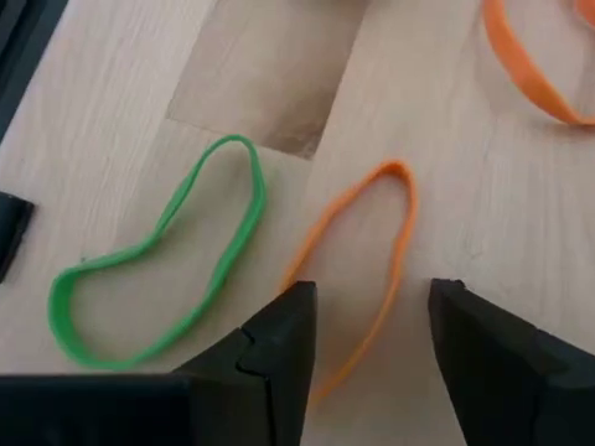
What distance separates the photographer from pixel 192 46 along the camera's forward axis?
10.9 cm

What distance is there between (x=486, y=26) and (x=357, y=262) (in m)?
0.070

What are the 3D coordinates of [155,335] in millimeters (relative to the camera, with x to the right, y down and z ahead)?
(-34, 27, 100)

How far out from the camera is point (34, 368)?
10.3cm

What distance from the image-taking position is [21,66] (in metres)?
0.115

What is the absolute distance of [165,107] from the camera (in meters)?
0.108

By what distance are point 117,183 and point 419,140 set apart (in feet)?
0.254

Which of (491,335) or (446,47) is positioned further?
(446,47)

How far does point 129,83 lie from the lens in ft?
0.359

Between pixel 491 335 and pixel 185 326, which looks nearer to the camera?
pixel 491 335

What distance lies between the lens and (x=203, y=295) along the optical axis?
10.1cm

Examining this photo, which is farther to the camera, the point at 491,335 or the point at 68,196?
the point at 68,196

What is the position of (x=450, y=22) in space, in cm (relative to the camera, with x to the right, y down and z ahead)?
(4.0, -5.2, 10.1)

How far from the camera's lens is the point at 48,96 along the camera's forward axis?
0.367 feet

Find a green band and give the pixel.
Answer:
(164,279)

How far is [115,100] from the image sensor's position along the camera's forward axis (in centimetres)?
10.9

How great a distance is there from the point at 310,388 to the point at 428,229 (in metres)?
0.047

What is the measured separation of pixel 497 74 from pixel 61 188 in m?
0.115
